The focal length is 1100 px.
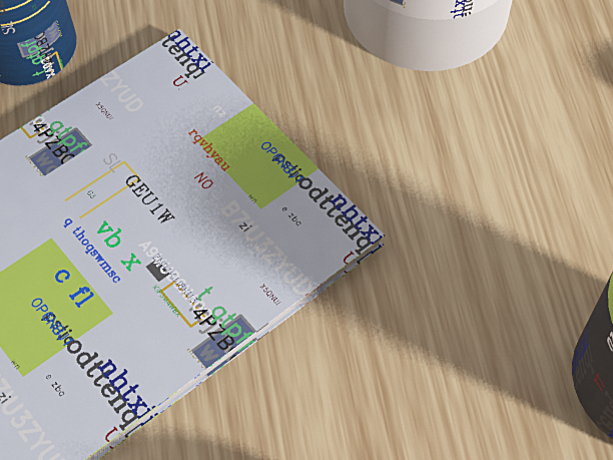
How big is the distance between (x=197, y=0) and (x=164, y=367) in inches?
8.50

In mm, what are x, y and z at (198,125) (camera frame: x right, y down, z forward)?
(-53, -51, 540)

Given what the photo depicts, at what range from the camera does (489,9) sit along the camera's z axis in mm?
539

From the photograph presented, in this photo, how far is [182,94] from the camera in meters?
0.550

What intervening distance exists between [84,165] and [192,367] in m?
0.119

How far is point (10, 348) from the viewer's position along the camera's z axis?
0.483 meters

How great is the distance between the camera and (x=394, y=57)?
565 mm

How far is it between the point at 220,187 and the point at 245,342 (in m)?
0.078

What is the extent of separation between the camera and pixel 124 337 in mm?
485

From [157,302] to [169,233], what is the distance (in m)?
0.036

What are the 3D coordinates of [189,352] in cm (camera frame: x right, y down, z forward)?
(-5.1, 5.3, 48.1)

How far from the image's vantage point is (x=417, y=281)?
508mm

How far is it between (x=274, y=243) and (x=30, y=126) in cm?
13.8

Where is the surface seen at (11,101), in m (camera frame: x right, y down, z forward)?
(-0.150, -0.065, 0.561)

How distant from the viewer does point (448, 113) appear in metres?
0.554

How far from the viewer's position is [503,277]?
20.02 inches

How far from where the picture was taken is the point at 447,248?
0.516 m
